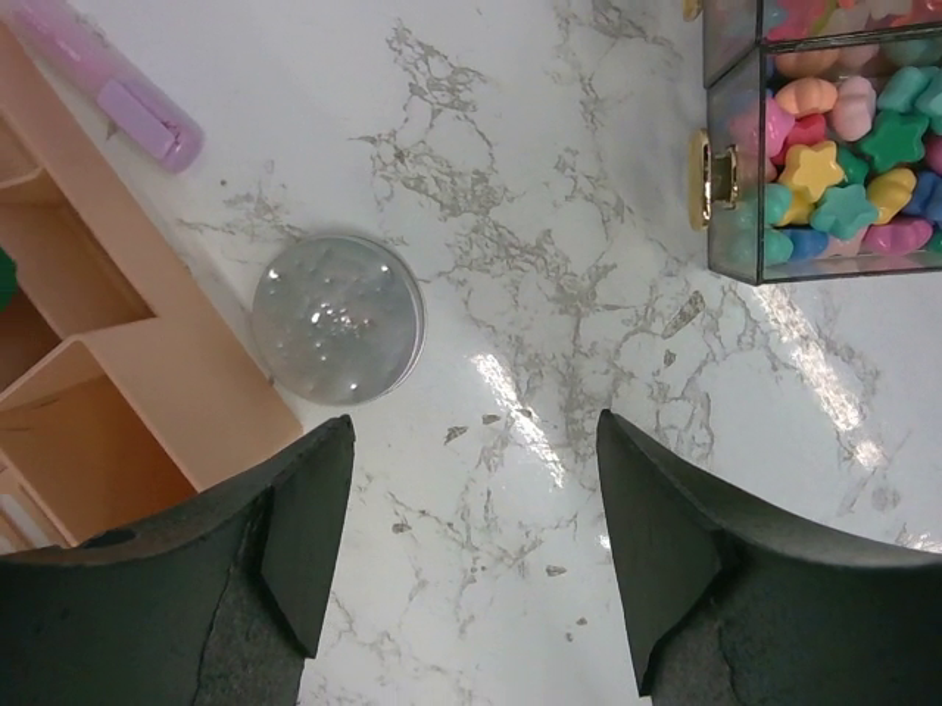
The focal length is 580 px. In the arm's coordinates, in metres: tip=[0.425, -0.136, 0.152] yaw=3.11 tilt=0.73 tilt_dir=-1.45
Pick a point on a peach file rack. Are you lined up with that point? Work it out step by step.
Peach file rack: pixel (136, 403)
Going straight down, the gripper lands at: (514, 348)
Offset right in the picture ≈ -0.135 m
Offset up in the picture ≈ -0.008 m
Picture right, in the arm's axes = (cos(yaw), sin(yaw)) = (cos(3.11), sin(3.11)) = (-1.000, 0.032)
Picture up, in the arm's axes = (-sin(yaw), cos(yaw)) = (-0.032, -1.000)
Move = offset right * picture right + offset up * picture up = -0.135 * (-1.000, 0.032) + (-0.008) * (-0.032, -1.000) = (0.135, 0.004) m
Target = tip + move = (0.425, -0.136) + (0.135, 0.004) = (0.560, -0.132) m
Distance to move = sqrt(0.135^2 + 0.004^2) = 0.135 m
Lined up (within 0.02 m)? 0.135 >= 0.02, so no
